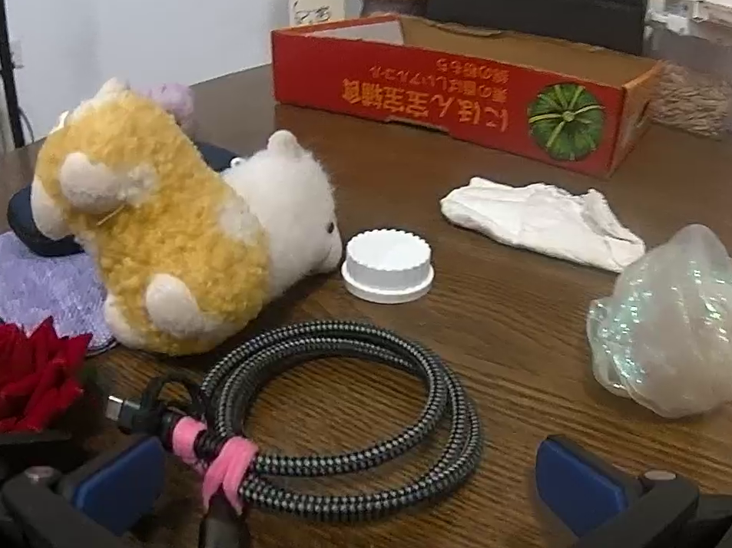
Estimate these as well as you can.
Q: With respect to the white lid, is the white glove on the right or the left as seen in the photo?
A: Right
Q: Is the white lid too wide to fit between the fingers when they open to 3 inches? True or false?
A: False
